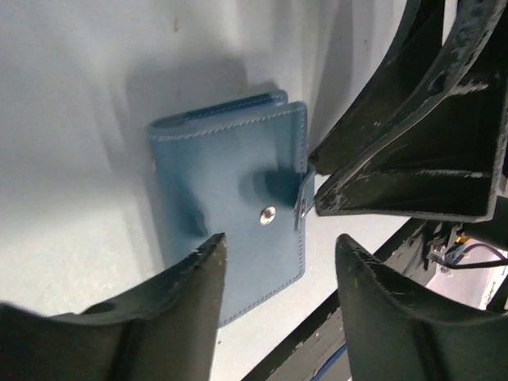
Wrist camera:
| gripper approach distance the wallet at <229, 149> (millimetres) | 28 |
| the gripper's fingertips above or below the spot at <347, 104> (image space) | below |
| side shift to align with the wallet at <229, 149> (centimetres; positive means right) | -2.1 |
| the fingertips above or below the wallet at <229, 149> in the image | below |
